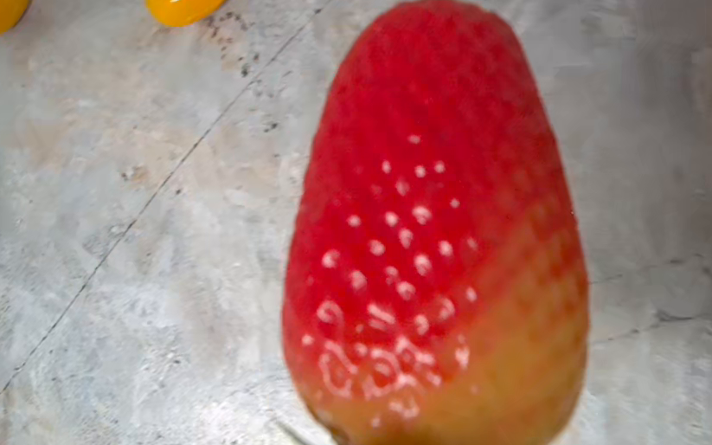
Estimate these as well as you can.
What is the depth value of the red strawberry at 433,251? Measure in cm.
6.7 cm.

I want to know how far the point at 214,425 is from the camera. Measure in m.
0.239 m.

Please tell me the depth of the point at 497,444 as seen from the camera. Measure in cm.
6.9 cm.

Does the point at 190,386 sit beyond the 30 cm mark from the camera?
Nope.

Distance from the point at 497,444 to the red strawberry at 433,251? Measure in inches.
0.9 in.

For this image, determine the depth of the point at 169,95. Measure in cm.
25.1 cm.

